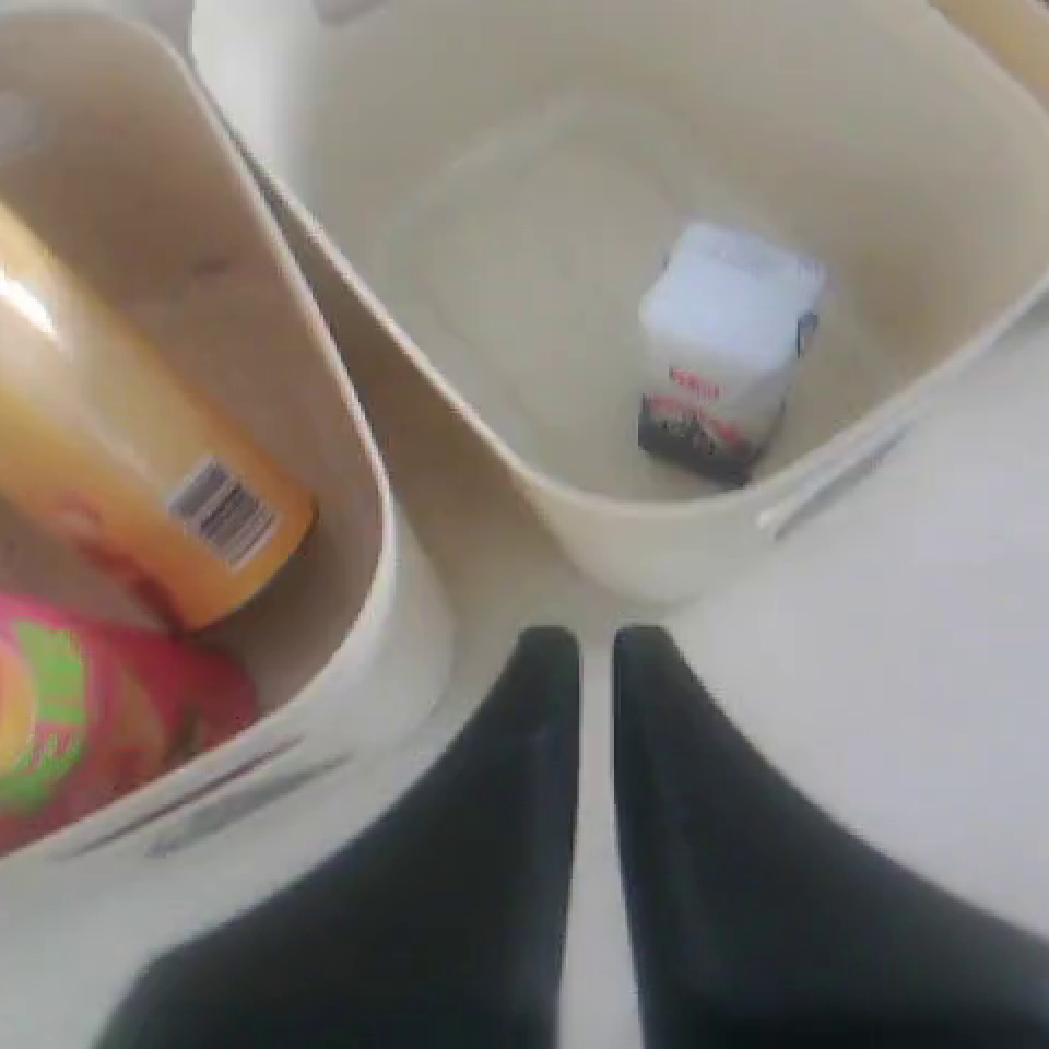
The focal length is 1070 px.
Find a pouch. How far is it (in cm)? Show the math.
Location: (724, 350)
Endpoints: (640, 322), (791, 379)
Apparent size = √((791 − 640)² + (379 − 322)²) = 161 px
Actual size ≈ 5.1 cm
Distance from the camera = focal length × actual size / apparent size = 1070 × 5.1 / 161 = 33.9 cm
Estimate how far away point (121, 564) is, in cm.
33.8
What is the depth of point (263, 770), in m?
0.294
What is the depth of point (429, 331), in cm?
44.8
